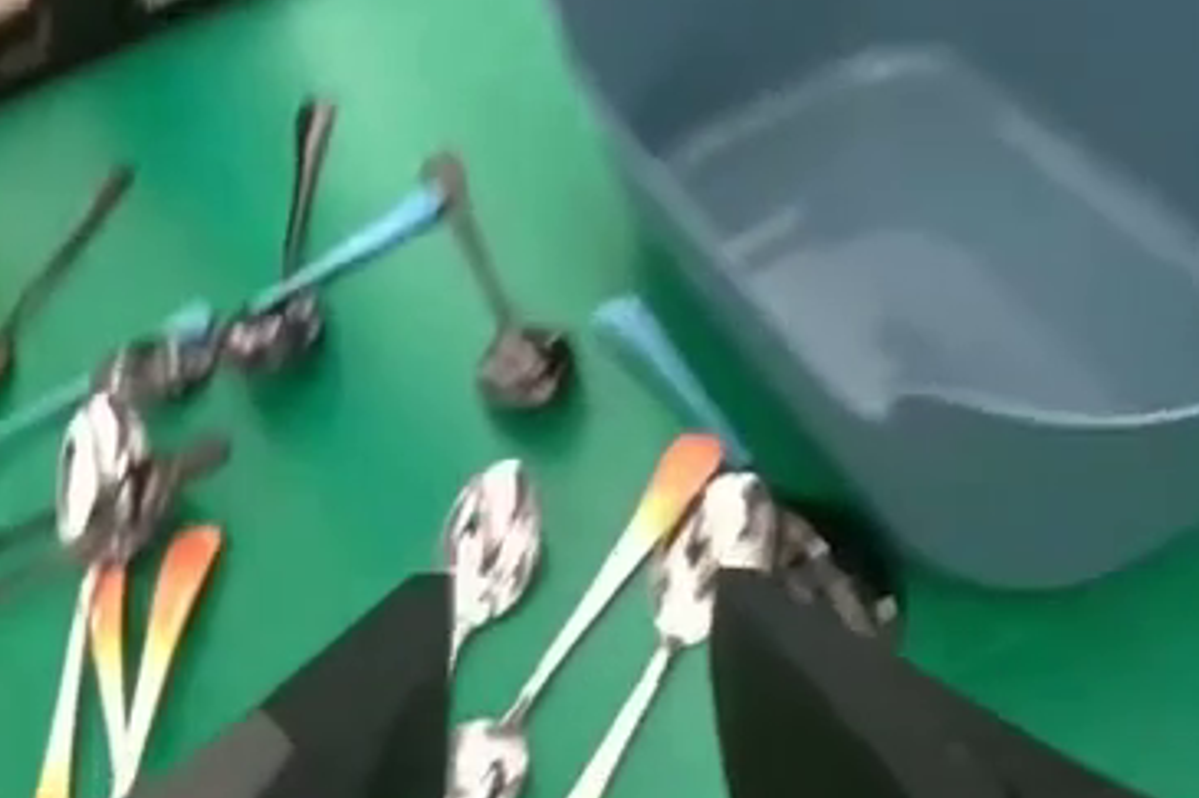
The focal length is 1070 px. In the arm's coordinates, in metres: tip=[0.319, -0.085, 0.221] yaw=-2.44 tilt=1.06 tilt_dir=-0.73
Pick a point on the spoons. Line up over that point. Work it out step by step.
Spoons: pixel (507, 553)
Going straight down, the gripper lands: below the image
Error right in the image ≈ -0.048 m
Error up in the image ≈ 0.140 m
Image right, in the arm's axes = (cos(yaw), sin(yaw)) = (cos(-2.44), sin(-2.44)) = (-0.764, -0.645)
Image up, in the arm's axes = (-sin(yaw), cos(yaw)) = (0.645, -0.764)
Move = error right × image right + error up × image up = -0.048 × (-0.764, -0.645) + 0.140 × (0.645, -0.764) = (0.127, -0.076) m
Goal = tip + move = (0.319, -0.085) + (0.127, -0.076) = (0.446, -0.161) m
Distance to move = √(0.127² + (-0.076)²) = 0.148 m
Already lined up (within 0.02 m)? 0.148 ≥ 0.02, so no
